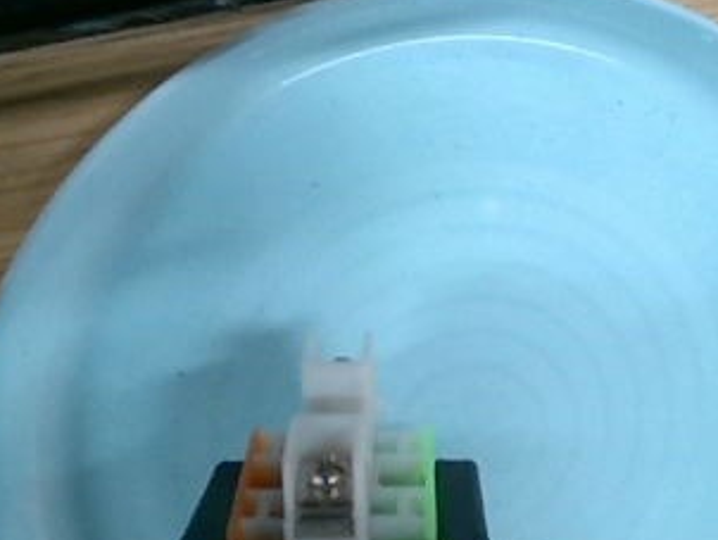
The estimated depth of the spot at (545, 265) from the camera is 18.6cm.
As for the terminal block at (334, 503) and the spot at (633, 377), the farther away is the spot at (633, 377).
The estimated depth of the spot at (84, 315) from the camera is 17.1cm.
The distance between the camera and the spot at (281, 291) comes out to 18.0cm.
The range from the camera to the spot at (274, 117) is 16.8cm.
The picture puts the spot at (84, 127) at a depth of 16.8cm.
